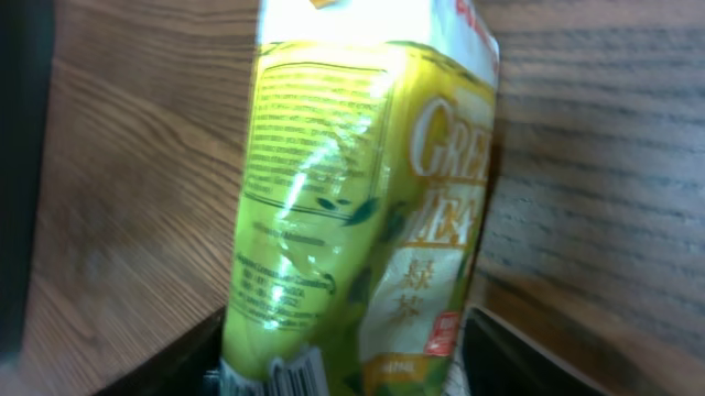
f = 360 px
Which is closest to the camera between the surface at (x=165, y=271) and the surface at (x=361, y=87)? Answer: the surface at (x=361, y=87)
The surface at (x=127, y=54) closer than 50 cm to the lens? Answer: yes
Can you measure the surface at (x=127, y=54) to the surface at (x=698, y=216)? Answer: around 26.7 cm
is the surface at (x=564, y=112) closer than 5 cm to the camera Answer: no
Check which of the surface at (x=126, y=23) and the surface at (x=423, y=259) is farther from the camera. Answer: the surface at (x=126, y=23)
